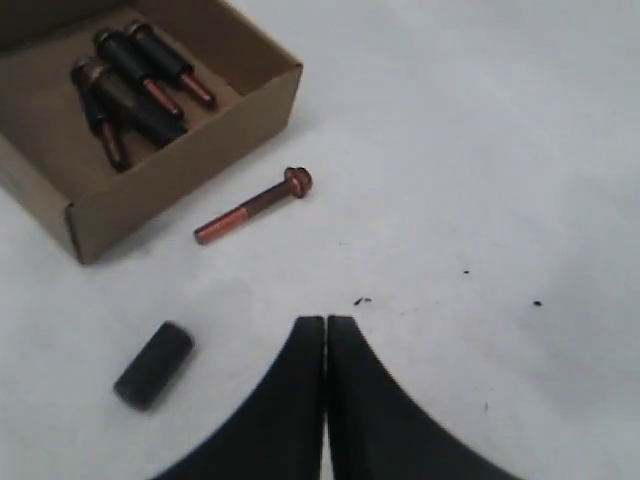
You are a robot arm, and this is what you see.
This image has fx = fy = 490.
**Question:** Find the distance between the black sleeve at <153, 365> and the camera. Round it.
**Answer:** About 22 cm.

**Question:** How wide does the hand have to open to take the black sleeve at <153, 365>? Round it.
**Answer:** About 2 cm.

